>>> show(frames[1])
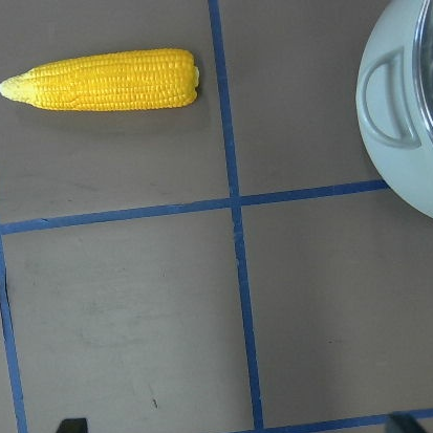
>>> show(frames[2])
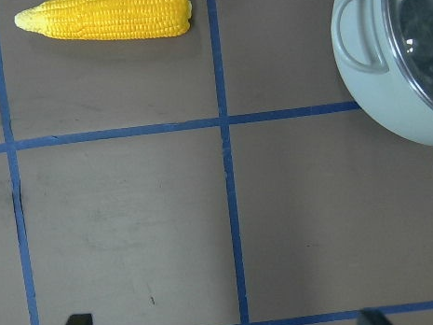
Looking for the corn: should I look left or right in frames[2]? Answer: Left.
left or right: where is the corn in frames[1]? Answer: Left.
